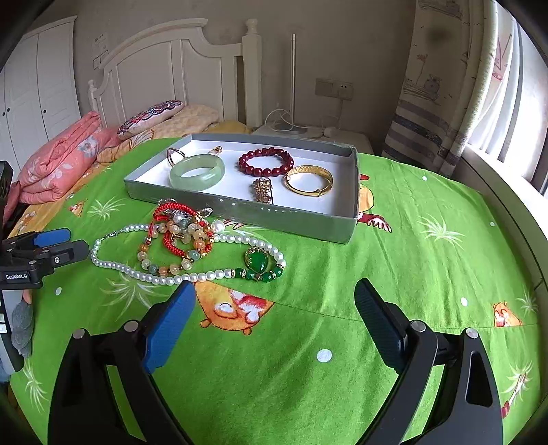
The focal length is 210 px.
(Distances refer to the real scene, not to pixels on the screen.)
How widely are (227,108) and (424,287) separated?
1.105 meters

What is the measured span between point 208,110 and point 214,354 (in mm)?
1090

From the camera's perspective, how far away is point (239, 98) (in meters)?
0.905

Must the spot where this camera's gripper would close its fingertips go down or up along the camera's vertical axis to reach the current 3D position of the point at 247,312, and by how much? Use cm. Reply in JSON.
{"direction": "down", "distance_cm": 2.5}

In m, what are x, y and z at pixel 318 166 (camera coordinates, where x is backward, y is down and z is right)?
(-0.269, -0.080, 0.056)

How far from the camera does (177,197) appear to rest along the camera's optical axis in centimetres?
21.0

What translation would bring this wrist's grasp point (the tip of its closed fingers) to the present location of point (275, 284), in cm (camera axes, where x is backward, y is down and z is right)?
(-3.0, 0.8, -0.1)

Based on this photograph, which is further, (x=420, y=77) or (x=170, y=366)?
(x=420, y=77)

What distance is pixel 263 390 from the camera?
101 millimetres

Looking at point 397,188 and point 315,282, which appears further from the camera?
point 397,188

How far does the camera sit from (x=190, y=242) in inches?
7.39

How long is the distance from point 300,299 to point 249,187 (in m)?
0.154

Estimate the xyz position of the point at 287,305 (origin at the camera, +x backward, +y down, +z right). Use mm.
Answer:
(-145, 57, 8)

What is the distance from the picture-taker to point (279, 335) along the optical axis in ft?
0.423

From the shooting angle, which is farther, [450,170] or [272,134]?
[272,134]

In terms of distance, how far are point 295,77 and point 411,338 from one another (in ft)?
3.169

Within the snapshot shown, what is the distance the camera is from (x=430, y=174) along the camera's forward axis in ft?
0.982

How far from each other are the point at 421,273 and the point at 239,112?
106.3 cm

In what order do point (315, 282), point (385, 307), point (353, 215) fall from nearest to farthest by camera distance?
point (385, 307) < point (315, 282) < point (353, 215)

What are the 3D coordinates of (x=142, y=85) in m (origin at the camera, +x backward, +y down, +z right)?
(-0.907, -0.893, -0.840)

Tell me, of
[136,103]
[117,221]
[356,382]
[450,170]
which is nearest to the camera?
[356,382]

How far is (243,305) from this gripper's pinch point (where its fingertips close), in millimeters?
36

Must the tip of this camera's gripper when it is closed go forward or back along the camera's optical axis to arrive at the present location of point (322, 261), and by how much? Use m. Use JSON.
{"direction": "forward", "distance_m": 0.046}

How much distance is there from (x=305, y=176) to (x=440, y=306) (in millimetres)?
220

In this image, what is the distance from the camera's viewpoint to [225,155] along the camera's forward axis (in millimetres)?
324

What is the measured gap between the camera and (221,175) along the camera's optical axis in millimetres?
259

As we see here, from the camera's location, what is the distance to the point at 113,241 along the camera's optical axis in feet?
0.618
